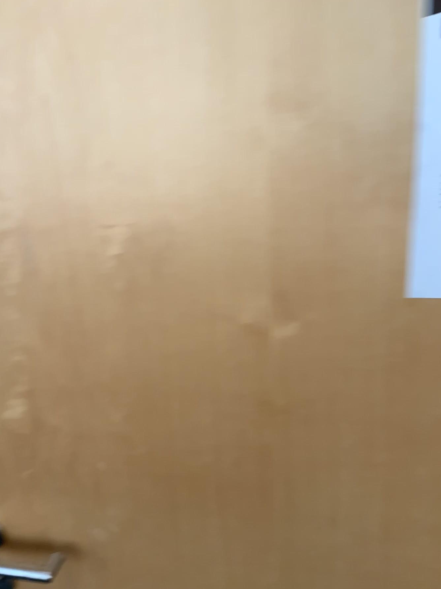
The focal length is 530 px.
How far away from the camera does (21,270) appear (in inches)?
24.5

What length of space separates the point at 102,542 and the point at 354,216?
21.8 inches

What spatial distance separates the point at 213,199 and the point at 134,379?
241 mm

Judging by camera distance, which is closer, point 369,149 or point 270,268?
point 369,149

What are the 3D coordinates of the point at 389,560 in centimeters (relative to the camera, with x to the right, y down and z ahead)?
(21, 33, 66)

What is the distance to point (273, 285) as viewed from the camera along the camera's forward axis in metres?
0.58

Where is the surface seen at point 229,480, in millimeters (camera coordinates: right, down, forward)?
(11, 234, 668)

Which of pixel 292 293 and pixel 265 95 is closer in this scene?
pixel 265 95

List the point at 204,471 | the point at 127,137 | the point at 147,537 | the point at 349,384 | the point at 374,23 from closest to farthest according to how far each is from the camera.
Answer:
the point at 374,23, the point at 127,137, the point at 349,384, the point at 204,471, the point at 147,537

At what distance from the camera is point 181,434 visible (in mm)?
656

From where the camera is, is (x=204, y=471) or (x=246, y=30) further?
(x=204, y=471)

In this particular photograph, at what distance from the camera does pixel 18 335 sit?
2.11 feet

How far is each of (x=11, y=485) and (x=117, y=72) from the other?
556 mm

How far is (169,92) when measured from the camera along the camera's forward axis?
53 centimetres

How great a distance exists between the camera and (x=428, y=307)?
550 mm

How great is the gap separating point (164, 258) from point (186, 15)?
24 centimetres

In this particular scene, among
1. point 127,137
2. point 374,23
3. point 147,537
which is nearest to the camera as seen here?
point 374,23

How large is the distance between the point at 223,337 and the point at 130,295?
118 millimetres

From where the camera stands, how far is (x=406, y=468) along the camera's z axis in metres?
0.62

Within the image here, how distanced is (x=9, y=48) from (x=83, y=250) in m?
0.22

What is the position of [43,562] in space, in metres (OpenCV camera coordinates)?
(-0.25, 0.38, 0.75)

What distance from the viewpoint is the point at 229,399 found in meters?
0.63

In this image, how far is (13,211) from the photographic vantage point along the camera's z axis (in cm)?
60
